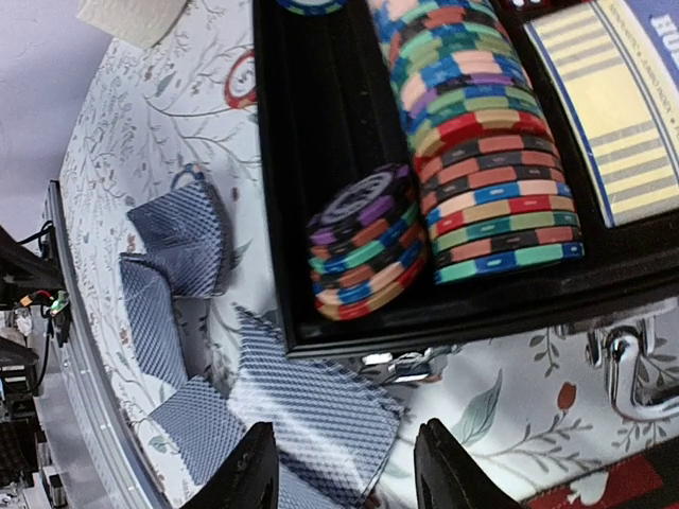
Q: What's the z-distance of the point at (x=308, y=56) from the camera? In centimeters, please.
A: Depth: 15.1 centimeters.
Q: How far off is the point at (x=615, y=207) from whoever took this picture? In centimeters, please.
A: The depth is 7.2 centimeters.
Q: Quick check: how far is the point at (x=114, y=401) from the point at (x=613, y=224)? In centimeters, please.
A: Close to 40.4 centimeters.
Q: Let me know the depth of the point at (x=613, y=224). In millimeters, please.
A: About 72 millimeters from the camera.
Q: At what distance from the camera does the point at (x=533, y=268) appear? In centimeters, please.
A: I'd estimate 7.3 centimeters.
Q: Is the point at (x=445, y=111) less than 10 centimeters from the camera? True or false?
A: True
